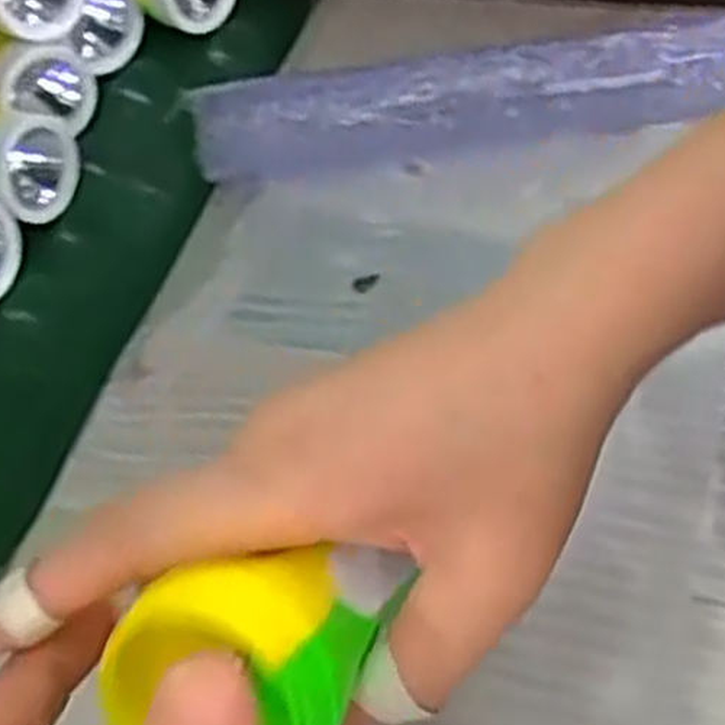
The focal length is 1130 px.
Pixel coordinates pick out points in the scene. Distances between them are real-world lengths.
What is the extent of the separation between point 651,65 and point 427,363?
0.994 ft

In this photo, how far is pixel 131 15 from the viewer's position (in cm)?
60.0

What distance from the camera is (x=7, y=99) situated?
0.582 meters

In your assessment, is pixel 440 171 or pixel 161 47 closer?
pixel 440 171

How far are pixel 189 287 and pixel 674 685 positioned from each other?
0.282 meters

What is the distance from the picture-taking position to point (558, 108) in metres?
0.523

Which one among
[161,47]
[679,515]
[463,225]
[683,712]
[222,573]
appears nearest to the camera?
[222,573]

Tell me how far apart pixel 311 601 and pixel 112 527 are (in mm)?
46

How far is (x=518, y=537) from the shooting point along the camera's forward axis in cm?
25.4

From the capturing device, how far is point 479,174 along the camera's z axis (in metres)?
0.528

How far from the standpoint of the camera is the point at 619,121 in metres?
0.527

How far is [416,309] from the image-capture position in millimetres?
509

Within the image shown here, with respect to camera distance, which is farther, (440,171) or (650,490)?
(440,171)

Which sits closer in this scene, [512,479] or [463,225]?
[512,479]

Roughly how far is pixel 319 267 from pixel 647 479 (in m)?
0.179

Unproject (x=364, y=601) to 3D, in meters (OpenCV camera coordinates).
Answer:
(0.001, 0.056, 0.268)

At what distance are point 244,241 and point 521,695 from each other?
9.91 inches

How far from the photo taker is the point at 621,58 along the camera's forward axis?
0.514 meters

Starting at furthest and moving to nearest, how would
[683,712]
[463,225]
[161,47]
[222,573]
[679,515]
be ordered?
[161,47] > [463,225] > [679,515] > [683,712] > [222,573]

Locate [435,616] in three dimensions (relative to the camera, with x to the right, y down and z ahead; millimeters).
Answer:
(17, 58, 256)

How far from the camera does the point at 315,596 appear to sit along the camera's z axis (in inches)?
9.85

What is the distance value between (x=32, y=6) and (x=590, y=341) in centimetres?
38.5

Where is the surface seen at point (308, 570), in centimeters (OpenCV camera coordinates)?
(-1.2, 4.7, 25.6)
